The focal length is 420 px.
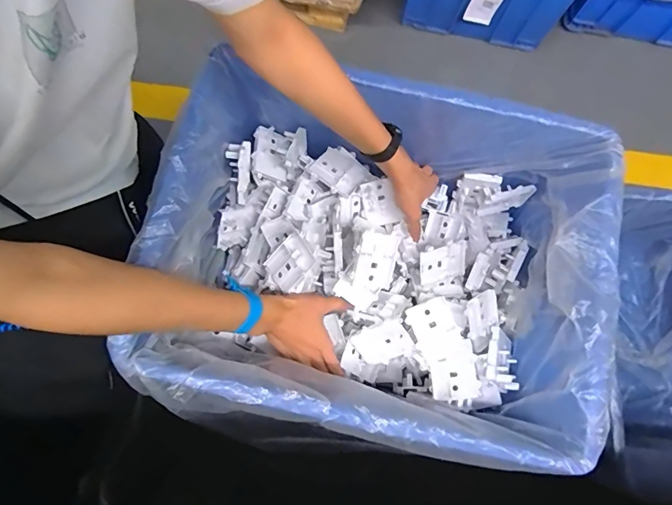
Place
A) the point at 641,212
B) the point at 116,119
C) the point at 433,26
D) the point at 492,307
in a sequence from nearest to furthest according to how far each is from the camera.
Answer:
the point at 116,119 < the point at 492,307 < the point at 641,212 < the point at 433,26

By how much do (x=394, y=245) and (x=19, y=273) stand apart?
0.428 meters

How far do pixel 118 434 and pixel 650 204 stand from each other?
970 mm

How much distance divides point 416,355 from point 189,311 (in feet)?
1.108

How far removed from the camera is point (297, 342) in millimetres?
563

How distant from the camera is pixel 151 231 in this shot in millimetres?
468

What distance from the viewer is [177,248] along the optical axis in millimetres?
479

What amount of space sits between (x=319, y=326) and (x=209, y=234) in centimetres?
20.8

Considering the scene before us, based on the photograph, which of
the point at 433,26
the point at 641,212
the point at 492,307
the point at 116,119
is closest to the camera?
the point at 116,119

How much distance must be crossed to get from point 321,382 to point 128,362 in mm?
207

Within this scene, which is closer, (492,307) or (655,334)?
(492,307)

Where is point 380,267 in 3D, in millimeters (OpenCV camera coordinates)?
(64, 22, 598)

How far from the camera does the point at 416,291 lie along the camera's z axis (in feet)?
2.171

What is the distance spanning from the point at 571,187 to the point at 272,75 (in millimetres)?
407

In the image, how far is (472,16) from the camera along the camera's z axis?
1.088 metres

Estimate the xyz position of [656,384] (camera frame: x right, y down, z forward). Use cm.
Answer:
(73.2, 30.2, 95.5)

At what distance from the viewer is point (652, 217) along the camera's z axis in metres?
0.836

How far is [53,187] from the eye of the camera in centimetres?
41.6

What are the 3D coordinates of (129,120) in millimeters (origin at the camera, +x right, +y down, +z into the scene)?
(-223, -142, 450)

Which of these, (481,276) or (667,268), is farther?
(667,268)

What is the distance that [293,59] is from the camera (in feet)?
1.415

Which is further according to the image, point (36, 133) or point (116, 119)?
point (116, 119)

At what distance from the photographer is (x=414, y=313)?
597 millimetres
